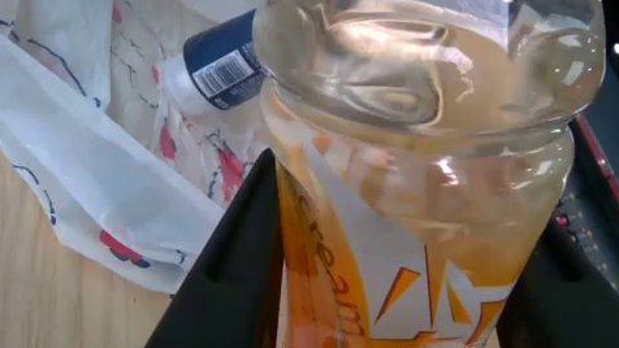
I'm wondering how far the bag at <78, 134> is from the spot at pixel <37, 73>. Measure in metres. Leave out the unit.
0.028
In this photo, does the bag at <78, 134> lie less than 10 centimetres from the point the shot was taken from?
nope
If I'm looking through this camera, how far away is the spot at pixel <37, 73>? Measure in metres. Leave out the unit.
0.177
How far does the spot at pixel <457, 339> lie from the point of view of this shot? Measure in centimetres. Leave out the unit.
8.3
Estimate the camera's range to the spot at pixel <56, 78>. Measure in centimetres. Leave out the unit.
18.2
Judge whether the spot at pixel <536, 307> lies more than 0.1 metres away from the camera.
nope
